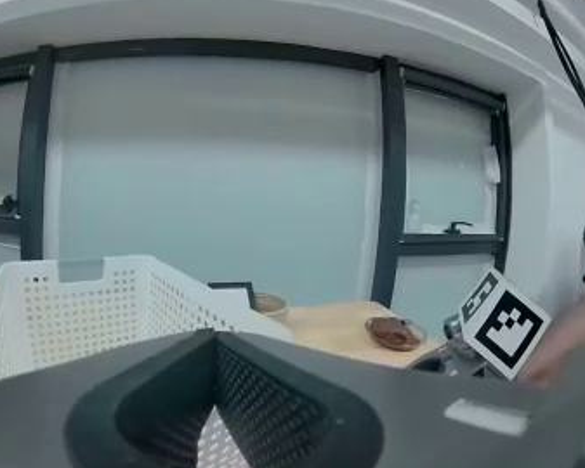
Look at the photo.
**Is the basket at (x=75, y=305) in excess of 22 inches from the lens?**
Nope.

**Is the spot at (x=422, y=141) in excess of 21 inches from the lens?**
Yep.

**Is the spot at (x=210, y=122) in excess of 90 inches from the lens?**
Nope.

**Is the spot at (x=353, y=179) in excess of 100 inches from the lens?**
Nope.

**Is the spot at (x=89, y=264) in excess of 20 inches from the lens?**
Nope.

